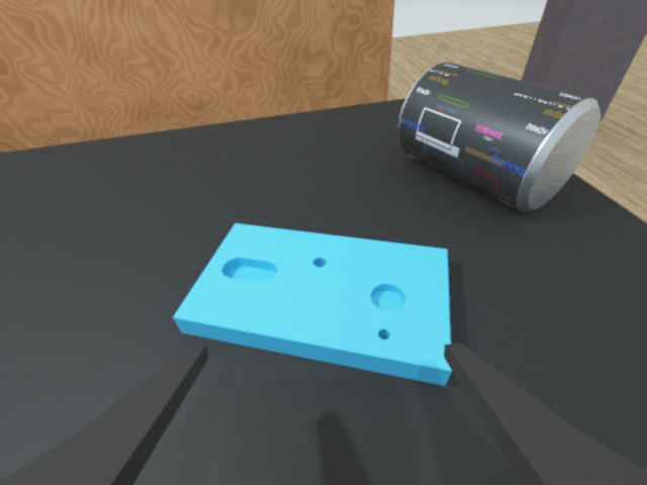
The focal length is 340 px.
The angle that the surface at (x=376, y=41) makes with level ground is 90 degrees.
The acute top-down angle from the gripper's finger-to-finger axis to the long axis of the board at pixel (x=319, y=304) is 14 degrees.
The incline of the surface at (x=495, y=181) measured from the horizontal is 76 degrees.
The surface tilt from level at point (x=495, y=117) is 48 degrees.
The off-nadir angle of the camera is 47 degrees.
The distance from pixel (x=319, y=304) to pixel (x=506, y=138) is 6 inches.
